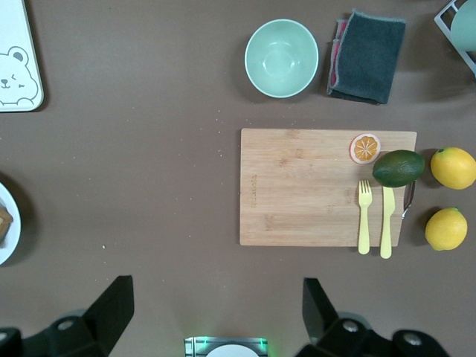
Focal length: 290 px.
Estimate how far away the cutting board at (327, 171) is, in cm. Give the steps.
Real size ≈ 23.5 cm
Edges: (326, 245), (328, 130)
Size in the image = sqrt((328 - 326)^2 + (245 - 130)^2) = 115 px
Depth = focal length * real size / size in the image = 290 * 23.5 / 115 = 59.3 cm
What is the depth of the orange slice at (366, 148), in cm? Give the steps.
Real size ≈ 5.7 cm
Edges: (349, 148), (380, 148)
Size in the image = 380 - 349 = 31 px
Depth = focal length * real size / size in the image = 290 * 5.7 / 31 = 53.3 cm
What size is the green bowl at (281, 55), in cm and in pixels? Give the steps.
Real size ≈ 12.0 cm
Edges: (281, 19), (281, 97)
Size in the image = 97 - 19 = 78 px
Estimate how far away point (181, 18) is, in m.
0.499
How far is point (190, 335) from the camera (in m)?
0.671
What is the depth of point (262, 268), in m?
0.622
